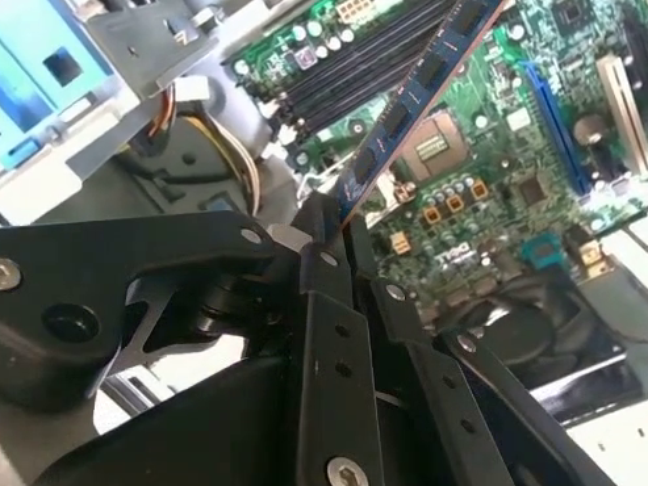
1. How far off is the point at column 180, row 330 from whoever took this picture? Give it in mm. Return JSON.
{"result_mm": 103}
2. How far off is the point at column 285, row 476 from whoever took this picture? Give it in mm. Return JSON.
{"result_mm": 64}
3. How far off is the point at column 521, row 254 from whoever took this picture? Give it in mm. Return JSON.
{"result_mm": 393}
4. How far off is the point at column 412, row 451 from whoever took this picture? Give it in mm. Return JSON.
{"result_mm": 81}
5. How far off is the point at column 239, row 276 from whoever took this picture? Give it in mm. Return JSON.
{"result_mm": 105}
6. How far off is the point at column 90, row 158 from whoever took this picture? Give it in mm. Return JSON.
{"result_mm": 229}
